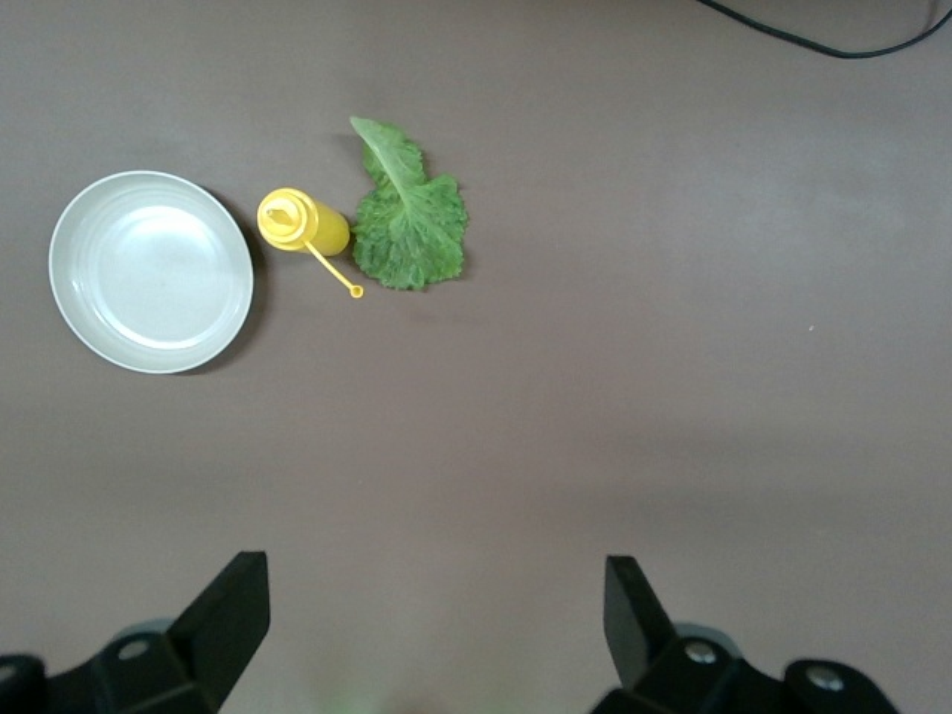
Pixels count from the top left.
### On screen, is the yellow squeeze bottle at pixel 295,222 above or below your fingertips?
The yellow squeeze bottle at pixel 295,222 appears above the fingertips in the picture.

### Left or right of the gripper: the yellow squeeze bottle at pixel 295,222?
Going by the photo, left.

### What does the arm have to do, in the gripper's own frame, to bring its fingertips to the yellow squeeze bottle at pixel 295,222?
Move the gripper 127 millimetres left, 131 millimetres up and 292 millimetres forward.

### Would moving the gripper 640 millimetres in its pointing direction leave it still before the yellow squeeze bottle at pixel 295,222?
No

